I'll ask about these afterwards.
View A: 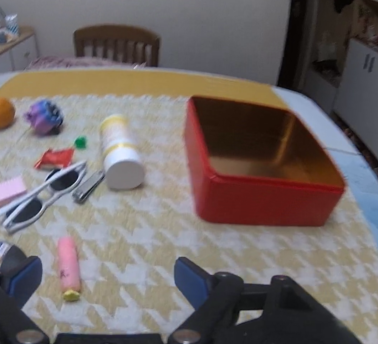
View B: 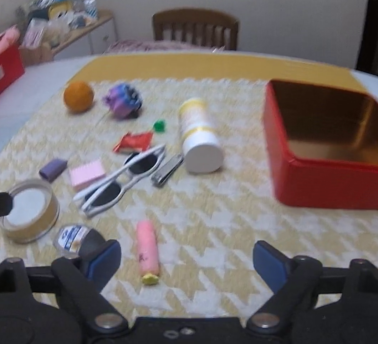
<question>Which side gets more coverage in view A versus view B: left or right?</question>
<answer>right</answer>
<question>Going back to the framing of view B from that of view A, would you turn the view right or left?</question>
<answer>left</answer>
